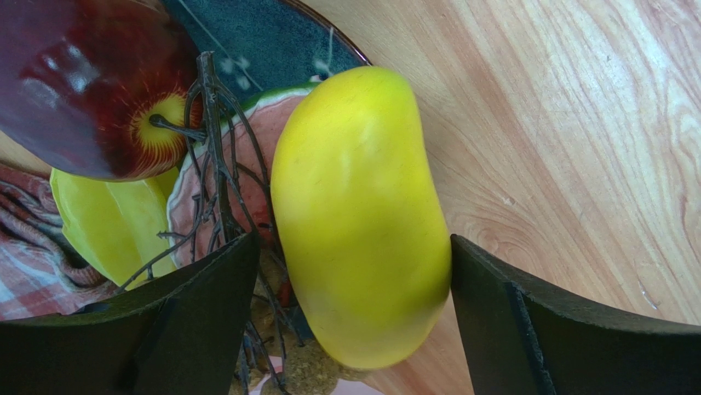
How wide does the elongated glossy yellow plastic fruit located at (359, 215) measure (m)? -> My estimate is 0.058 meters.
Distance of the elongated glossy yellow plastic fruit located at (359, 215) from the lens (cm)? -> That's 11.2 centimeters.
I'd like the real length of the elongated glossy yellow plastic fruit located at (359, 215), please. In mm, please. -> I make the elongated glossy yellow plastic fruit located at (359, 215) about 109 millimeters.
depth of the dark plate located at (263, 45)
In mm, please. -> Estimated at 153 millimeters.
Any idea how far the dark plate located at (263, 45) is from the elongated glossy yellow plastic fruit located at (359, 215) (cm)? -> It's about 9.2 centimeters.
